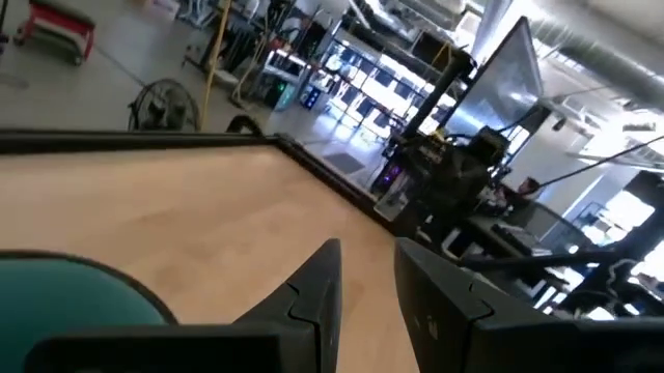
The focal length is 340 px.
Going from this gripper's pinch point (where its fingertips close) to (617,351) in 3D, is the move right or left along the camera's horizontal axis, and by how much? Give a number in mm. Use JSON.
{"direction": "right", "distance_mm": 20}

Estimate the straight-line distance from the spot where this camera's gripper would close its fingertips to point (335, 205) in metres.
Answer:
0.579

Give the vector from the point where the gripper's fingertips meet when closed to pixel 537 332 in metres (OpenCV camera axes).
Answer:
(0.015, -0.001, -0.068)

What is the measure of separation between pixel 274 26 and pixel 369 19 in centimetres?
147.5

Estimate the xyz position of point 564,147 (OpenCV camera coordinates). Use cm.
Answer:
(304.1, -56.0, 439.9)

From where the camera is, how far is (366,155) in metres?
4.896

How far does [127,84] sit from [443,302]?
334.1 cm

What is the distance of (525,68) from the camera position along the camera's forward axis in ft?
4.259

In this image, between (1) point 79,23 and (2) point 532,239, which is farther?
(1) point 79,23

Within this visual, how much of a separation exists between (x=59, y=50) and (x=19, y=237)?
10.515ft

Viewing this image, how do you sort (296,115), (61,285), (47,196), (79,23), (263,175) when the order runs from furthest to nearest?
1. (296,115)
2. (79,23)
3. (263,175)
4. (47,196)
5. (61,285)

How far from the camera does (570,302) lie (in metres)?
0.669

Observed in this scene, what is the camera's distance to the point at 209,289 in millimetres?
308

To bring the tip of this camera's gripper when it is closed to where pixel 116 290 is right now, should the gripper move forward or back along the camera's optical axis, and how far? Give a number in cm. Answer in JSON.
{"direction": "forward", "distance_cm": 4.3}

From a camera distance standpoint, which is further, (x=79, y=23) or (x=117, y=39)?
(x=117, y=39)

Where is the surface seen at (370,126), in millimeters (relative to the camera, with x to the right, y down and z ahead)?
(546, -954, 5085)

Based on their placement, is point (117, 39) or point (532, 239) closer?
point (532, 239)

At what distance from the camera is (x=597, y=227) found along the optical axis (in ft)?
13.413

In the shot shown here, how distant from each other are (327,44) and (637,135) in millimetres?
4221

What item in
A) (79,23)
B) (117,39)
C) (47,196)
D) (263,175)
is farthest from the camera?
(117,39)

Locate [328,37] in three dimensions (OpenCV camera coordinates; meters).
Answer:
(-0.094, -2.236, 4.915)

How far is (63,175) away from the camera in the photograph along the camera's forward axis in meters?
0.323

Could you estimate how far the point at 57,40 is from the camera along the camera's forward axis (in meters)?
2.472

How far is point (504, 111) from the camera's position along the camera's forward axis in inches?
53.76

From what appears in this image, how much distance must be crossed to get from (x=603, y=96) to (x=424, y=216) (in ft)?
15.550

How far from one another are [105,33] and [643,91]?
224.81 inches

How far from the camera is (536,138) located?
14.706ft
